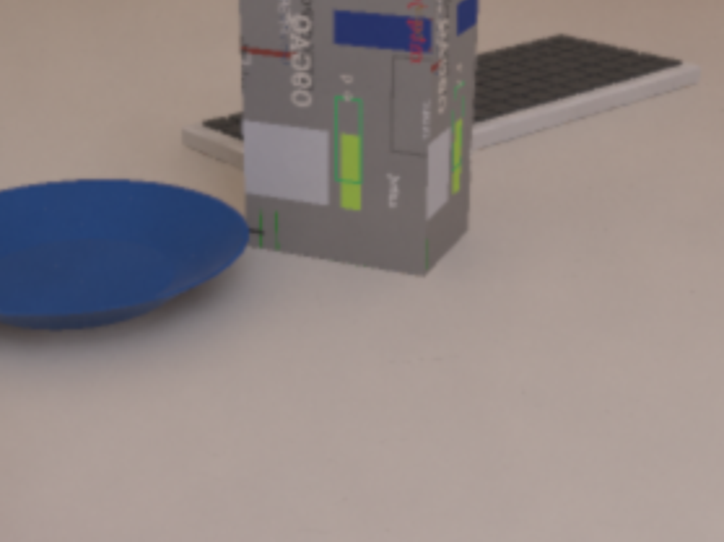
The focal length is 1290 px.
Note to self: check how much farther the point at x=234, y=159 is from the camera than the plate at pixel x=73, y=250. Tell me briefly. 125 mm.
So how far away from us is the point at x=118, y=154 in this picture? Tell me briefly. 802 mm from the camera.
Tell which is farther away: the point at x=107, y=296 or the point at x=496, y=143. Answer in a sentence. I think the point at x=496, y=143.
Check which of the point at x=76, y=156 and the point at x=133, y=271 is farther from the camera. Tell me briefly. the point at x=76, y=156
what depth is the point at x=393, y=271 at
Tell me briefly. Roughly 638 mm from the viewpoint.
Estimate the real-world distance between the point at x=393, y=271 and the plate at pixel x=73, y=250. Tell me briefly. 162 mm
